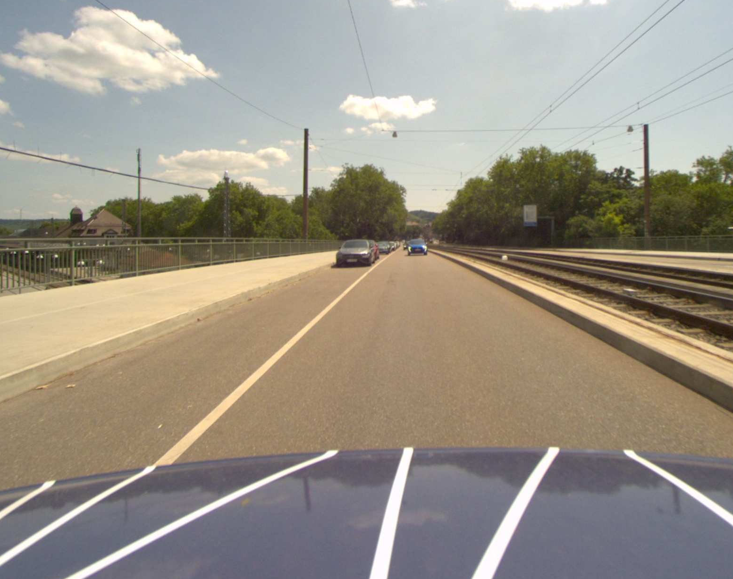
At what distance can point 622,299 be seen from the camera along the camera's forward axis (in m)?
9.30

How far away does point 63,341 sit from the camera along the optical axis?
6793 millimetres

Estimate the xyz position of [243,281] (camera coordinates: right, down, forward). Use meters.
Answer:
(-3.77, -0.30, 14.09)

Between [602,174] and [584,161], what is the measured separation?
19.3 ft

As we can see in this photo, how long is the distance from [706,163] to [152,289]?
56948mm

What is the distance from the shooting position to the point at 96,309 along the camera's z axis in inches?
366

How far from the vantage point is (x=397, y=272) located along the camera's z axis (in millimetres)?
19017

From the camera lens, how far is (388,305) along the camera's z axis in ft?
33.1

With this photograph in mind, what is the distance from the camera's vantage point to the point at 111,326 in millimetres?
7743

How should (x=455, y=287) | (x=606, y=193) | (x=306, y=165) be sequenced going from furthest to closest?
1. (x=606, y=193)
2. (x=306, y=165)
3. (x=455, y=287)

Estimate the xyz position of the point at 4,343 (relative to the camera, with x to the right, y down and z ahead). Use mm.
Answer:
(-4960, 697, 6669)

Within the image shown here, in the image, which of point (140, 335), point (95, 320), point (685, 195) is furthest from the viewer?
point (685, 195)

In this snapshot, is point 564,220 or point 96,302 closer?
point 96,302

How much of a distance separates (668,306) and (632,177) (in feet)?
202

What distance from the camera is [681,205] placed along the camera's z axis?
40581 millimetres

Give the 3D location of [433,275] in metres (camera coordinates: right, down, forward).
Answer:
(2.89, -0.63, 17.91)

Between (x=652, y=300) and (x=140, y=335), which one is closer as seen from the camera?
(x=140, y=335)

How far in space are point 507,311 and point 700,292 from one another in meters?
4.96

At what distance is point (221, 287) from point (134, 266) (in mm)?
3383

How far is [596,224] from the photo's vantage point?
46.3m

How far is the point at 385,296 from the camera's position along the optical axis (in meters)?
11.7

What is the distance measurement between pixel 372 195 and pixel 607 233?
42849mm

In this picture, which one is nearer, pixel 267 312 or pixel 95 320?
pixel 95 320
